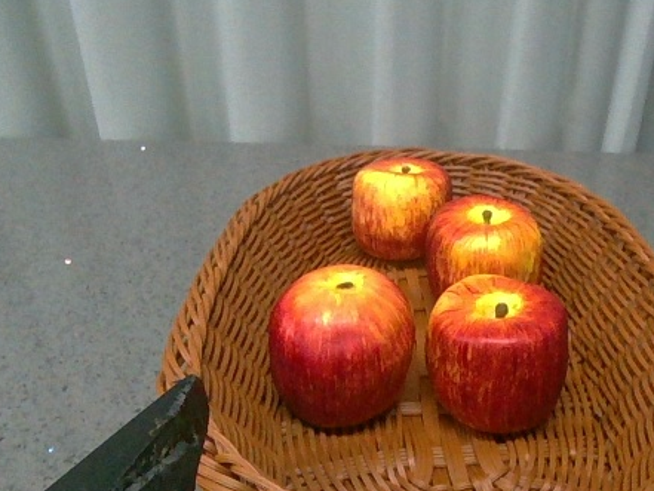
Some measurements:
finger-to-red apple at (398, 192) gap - 0.284 m
